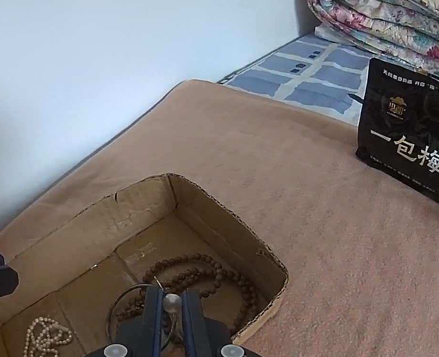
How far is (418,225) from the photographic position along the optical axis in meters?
0.305

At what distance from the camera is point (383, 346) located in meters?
0.204

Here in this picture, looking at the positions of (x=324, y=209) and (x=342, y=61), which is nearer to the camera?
(x=324, y=209)

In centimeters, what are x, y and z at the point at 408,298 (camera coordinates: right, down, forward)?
(19.8, 11.0, 23.7)

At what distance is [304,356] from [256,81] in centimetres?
56.5

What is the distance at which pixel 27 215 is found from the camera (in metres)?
0.338

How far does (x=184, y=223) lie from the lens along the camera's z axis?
312 mm

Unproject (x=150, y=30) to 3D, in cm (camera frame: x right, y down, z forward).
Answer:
(-10.9, -26.3, 46.1)

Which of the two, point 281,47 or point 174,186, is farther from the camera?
point 281,47

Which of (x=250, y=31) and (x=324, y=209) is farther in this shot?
(x=250, y=31)

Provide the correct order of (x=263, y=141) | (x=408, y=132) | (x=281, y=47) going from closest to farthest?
1. (x=408, y=132)
2. (x=263, y=141)
3. (x=281, y=47)

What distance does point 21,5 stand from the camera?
266mm

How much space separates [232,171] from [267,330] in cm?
21.0

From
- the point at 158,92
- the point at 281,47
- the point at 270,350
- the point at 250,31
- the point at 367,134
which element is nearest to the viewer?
the point at 270,350

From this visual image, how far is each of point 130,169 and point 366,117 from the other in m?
0.333

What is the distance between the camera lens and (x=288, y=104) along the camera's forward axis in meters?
0.510

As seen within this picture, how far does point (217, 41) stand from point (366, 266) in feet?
1.804

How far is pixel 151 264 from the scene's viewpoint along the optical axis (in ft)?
0.898

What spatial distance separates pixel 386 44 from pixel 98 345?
108.9cm

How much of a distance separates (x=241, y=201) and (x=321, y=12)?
2.777 ft

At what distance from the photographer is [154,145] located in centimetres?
43.8

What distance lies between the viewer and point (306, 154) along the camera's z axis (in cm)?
40.7

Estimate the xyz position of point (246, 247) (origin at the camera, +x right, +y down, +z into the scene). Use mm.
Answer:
(24, 58, 242)
